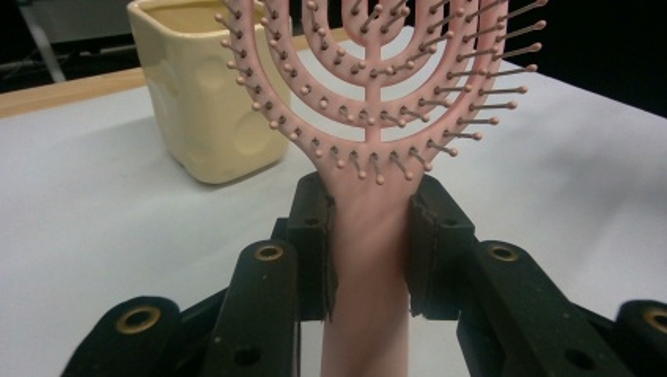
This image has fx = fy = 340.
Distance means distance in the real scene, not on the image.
The distance separating the point at (350, 358) and the point at (136, 338) is roughly 56 millimeters.
Relative to the camera, the point at (367, 33) sits at a depth of 78 millimeters.
The point at (142, 41) has a depth from the camera of 208 millimeters.
